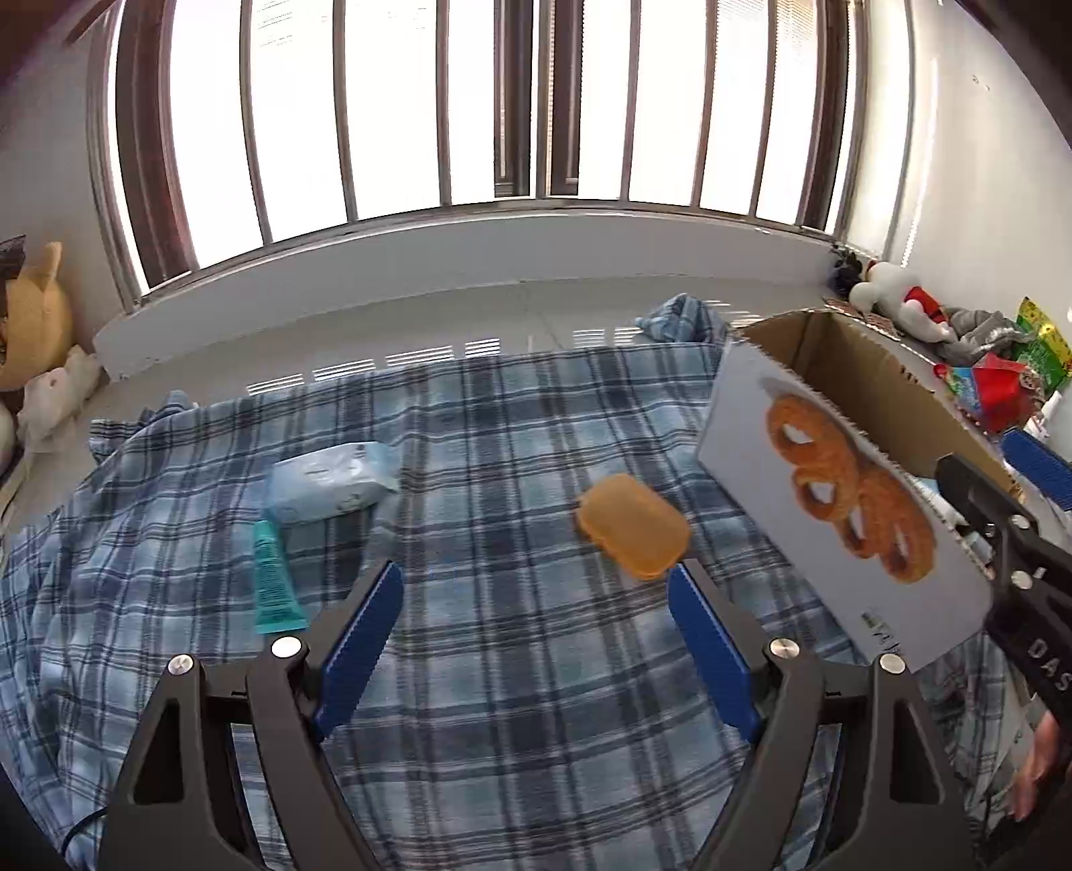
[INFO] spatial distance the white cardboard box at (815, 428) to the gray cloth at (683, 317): 22 cm.
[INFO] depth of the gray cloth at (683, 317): 35 cm.
